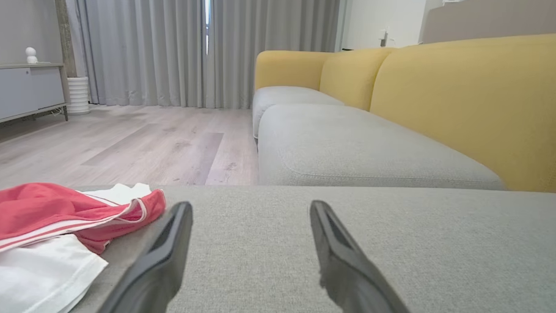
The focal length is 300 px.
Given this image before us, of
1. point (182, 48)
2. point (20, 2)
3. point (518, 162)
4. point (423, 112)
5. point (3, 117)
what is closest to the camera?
point (518, 162)

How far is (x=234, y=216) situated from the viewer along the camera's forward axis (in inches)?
14.46

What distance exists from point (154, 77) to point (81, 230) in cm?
372.0

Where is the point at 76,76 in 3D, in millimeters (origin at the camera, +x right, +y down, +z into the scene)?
(-2066, -827, 2935)

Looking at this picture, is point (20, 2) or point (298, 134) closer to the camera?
point (298, 134)

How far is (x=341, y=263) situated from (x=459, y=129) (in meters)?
1.07

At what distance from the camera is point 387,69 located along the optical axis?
1590mm

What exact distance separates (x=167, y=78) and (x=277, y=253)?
372.7cm

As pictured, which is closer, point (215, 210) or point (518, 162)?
point (215, 210)

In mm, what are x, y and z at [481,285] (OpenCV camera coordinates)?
(185, 118, 274)

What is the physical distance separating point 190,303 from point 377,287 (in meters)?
0.20

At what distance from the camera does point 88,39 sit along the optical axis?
3.38 meters

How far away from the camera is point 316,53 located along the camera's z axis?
2912 mm

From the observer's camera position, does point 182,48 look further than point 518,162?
Yes

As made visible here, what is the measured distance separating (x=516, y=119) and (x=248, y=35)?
3.22 metres

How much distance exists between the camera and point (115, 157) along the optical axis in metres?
1.71

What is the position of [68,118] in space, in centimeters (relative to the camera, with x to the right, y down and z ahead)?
(-196.8, -36.3, 265.9)

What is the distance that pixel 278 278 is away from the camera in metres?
0.26

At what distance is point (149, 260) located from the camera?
0.07m

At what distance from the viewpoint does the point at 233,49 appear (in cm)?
359.9

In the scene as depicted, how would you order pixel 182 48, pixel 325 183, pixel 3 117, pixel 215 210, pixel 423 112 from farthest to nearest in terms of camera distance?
pixel 182 48 > pixel 3 117 > pixel 423 112 > pixel 325 183 > pixel 215 210

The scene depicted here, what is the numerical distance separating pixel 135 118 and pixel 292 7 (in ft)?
7.03

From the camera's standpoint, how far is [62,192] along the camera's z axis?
34.6cm
